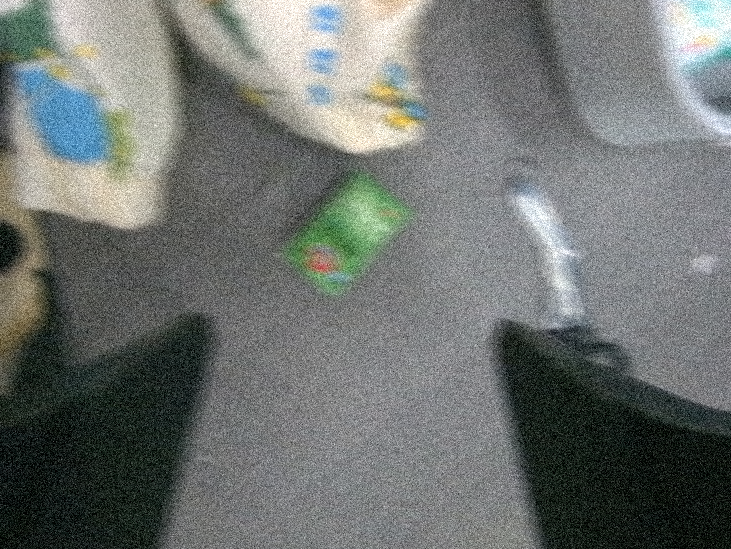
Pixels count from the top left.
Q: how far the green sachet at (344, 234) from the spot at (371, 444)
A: About 13.1 centimeters.
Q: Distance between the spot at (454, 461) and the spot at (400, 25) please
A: Estimated: 24.0 centimeters.
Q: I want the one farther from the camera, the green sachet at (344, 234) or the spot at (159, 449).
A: The green sachet at (344, 234), it's more distant.
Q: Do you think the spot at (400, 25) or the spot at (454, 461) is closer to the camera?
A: The spot at (400, 25) is nearer.
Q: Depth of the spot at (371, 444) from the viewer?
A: It's 29.3 centimeters away.
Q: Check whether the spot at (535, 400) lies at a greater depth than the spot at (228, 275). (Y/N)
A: N
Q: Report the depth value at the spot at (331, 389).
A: Close to 28.4 centimeters.
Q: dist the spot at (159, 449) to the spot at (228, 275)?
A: Around 16.3 centimeters, point to point.
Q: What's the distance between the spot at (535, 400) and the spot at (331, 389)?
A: Roughly 18.1 centimeters.
